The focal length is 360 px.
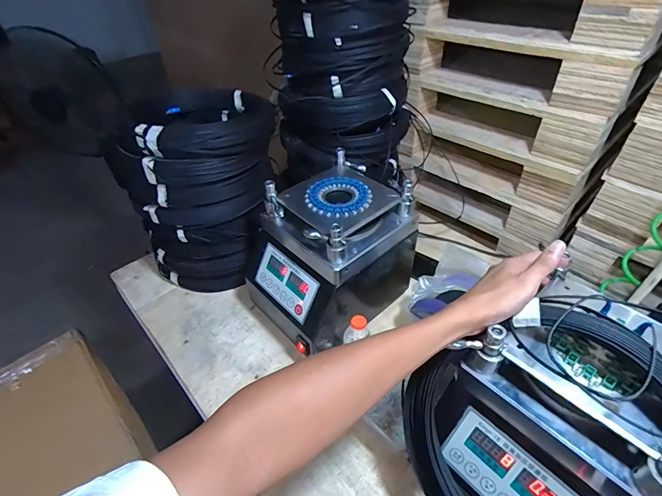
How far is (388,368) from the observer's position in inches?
13.55

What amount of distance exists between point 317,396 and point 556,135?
823 mm

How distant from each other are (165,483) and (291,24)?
0.87 metres

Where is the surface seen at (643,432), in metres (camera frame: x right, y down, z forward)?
(0.301, 0.178, 0.349)

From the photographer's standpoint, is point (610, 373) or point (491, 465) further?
point (491, 465)

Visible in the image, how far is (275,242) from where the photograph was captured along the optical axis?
767 mm

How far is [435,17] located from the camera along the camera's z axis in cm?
91.5

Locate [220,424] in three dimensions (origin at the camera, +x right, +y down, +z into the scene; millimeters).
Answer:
(-85, 136, 279)

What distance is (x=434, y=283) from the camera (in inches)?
29.44

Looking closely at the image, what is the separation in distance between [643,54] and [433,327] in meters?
0.70

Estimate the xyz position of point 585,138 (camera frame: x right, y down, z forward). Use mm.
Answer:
(544, -235, 776)

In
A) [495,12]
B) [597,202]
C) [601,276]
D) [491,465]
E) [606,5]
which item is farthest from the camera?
[495,12]

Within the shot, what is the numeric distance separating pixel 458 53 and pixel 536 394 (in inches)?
39.89

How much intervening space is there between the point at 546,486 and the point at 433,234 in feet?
2.16

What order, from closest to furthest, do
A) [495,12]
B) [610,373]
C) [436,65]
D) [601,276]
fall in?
[610,373]
[601,276]
[436,65]
[495,12]

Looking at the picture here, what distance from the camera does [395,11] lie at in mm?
816

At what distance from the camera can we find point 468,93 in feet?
2.86

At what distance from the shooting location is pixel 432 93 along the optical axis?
105.1 centimetres

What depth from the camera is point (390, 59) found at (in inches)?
32.45

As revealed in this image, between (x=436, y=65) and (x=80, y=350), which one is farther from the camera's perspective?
(x=436, y=65)

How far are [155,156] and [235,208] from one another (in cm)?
17.4

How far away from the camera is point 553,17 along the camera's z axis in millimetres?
1300

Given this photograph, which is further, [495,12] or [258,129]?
[495,12]
